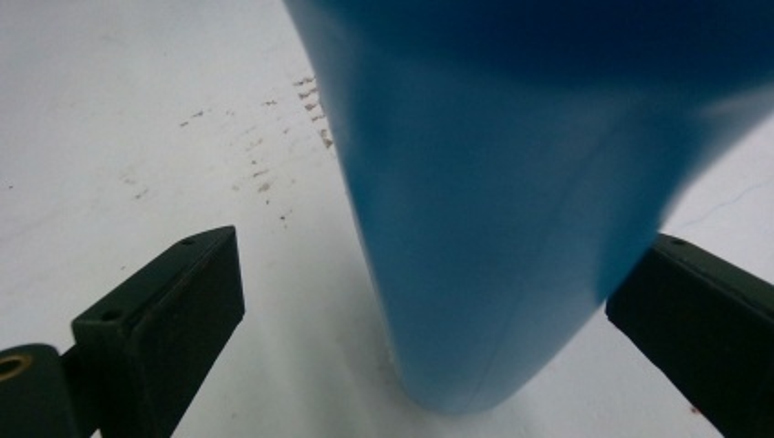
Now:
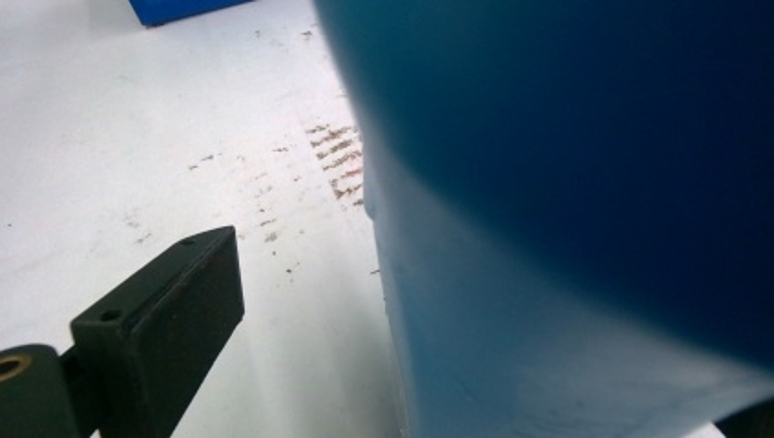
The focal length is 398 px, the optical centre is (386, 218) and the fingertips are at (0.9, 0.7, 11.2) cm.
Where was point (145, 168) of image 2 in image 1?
[136, 127]
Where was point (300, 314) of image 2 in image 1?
[295, 257]
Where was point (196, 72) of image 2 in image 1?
[180, 29]
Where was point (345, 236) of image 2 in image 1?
[335, 183]
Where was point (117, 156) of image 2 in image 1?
[108, 116]
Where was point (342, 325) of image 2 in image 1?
[334, 265]
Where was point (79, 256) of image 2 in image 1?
[80, 213]
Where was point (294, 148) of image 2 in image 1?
[283, 101]
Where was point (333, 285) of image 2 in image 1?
[324, 229]
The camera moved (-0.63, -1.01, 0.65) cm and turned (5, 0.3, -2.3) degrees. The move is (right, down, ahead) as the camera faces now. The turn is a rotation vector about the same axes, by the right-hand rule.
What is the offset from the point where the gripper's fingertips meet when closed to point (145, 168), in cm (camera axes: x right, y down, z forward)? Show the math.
Match in image 1: (136, 127)
Lens distortion: small
With the camera's turn undone = (136, 127) rotated by (-5, -0.3, 2.3) degrees = (140, 153)
Disparity in y = 153 - 168 = -15 px
Pixels from centre = 153 - 218 = -65 px
Depth = (focal length × move down - pixels from centre × move ahead) / disparity = (398 × (-1.01) - (-65) × 0.65) / (-15) = (-401.98 - (-42.25)) / (-15) = -359.73 / (-15) = 24.0 cm
Right of the camera ≈ -14.7 cm
Down from the camera ≈ -3.0 cm
From the fingertips = (right, down, depth) - fingertips = (-14.7, -3.0, 24.0) - (0.9, 0.7, 11.2) = (-15.6, -3.7, 12.8) cm
Between the fingers? no
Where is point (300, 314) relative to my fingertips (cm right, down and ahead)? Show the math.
Match in image 1: (295, 257)
Lens distortion: small
With the camera's turn undone = (295, 257) rotated by (-5, -0.3, 2.3) degrees = (289, 289)
Disparity in y = 289 - 314 = -25 px
Pixels from centre = 289 - 218 = 71 px
Depth = (focal length × move down - pixels from centre × move ahead) / disparity = (398 × (-1.01) - 71 × 0.65) / (-25) = (-401.98 - 46.15) / (-25) = -448.13 / (-25) = 17.9 cm
Right of the camera = (x - centre x) × depth / focal length = (300 - 386) × 17.9 / 398 = -3.9 cm
Down from the camera = (y - centre y) × depth / focal length = (314 - 218) × 17.9 / 398 = 4.3 cm
From the fingertips = (right, down, depth) - fingertips = (-3.9, 4.3, 17.9) - (0.9, 0.7, 11.2) = (-4.8, 3.6, 6.7) cm
Between the fingers? no
